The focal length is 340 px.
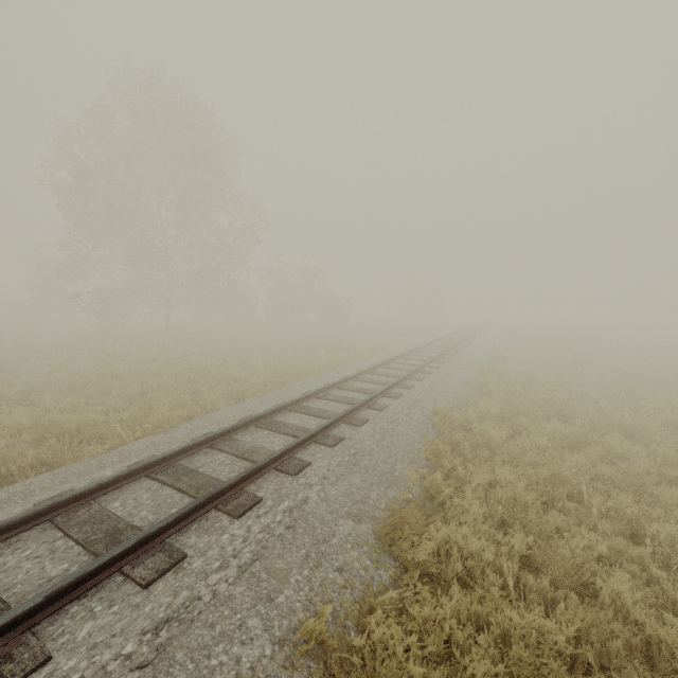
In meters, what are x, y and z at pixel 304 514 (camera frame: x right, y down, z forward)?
(-0.48, 2.46, 4.76)

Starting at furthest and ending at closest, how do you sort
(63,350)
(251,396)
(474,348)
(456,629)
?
(474,348) → (63,350) → (251,396) → (456,629)

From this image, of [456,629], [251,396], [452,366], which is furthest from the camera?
[452,366]

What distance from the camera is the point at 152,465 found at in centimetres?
545

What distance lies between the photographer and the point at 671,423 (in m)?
9.17

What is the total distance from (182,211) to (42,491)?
2118 centimetres

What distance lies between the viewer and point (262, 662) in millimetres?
2889

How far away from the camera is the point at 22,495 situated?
16.6 ft

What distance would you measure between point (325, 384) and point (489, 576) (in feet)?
24.3

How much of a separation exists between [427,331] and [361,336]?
6262 millimetres

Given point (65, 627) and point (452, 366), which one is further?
point (452, 366)

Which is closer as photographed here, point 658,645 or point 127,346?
point 658,645

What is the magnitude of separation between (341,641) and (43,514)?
3.90 meters

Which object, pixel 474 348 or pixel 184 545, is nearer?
pixel 184 545

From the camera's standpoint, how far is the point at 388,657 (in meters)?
3.04

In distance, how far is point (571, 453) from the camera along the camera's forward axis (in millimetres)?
7289

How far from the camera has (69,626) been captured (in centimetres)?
295

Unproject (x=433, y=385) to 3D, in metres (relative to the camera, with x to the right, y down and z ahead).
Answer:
(3.27, 1.59, 11.70)

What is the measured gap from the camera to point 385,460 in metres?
6.41

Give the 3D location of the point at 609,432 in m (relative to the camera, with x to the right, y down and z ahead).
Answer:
(6.33, 2.19, 7.93)

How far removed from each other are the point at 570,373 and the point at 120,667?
1700cm

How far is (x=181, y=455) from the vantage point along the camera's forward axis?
591 centimetres
